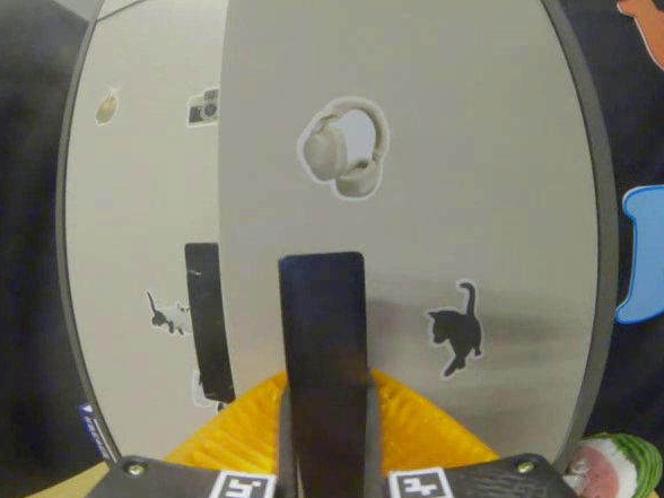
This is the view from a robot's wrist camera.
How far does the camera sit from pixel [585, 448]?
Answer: approx. 47.7 cm
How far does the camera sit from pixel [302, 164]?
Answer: approx. 16.3 cm
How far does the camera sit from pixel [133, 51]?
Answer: approx. 29.1 cm
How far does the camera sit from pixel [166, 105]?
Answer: approx. 28.3 cm
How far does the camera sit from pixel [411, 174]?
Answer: approx. 17.4 cm
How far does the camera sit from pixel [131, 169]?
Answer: approx. 29.4 cm
